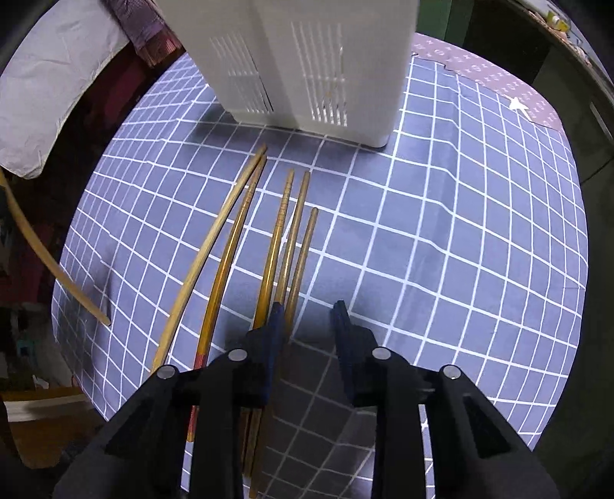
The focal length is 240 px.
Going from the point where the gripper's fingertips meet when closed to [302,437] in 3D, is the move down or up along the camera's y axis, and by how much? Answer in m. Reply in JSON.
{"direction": "down", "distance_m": 0.083}

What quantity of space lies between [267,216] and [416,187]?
103 millimetres

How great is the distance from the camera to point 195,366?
140 mm

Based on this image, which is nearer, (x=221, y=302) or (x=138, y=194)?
(x=221, y=302)

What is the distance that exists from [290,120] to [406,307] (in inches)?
5.95

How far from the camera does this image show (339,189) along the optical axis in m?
0.152

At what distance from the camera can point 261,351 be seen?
84 millimetres

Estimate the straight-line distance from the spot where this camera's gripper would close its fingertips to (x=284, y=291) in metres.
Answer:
0.023

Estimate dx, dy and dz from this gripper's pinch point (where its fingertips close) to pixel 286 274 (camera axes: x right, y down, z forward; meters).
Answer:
(-0.012, -0.024, 0.015)

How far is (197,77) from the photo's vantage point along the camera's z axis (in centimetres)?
21.9

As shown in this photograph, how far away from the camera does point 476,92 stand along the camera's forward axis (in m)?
0.154

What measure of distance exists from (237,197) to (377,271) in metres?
0.107

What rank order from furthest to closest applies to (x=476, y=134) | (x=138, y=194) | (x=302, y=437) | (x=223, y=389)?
(x=138, y=194) > (x=476, y=134) > (x=302, y=437) > (x=223, y=389)

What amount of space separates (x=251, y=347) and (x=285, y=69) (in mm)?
143

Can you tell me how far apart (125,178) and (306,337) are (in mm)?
249

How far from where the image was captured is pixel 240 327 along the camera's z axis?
5.62 inches

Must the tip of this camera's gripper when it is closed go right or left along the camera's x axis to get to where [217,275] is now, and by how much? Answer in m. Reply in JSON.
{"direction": "left", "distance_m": 0.059}

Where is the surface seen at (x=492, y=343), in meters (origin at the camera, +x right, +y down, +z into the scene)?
(0.126, 0.061, 0.113)

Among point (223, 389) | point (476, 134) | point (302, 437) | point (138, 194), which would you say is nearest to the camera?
point (223, 389)

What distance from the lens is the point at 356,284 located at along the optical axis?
0.137 m

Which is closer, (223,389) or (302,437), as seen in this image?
(223,389)

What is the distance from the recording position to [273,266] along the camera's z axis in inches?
5.74

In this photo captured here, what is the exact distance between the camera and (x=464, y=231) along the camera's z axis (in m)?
0.132

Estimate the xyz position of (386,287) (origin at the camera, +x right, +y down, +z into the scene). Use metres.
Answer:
(0.049, 0.020, 0.134)

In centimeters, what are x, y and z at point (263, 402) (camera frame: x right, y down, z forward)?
(-1.4, 4.9, 6.6)

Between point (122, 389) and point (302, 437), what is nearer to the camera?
point (302, 437)
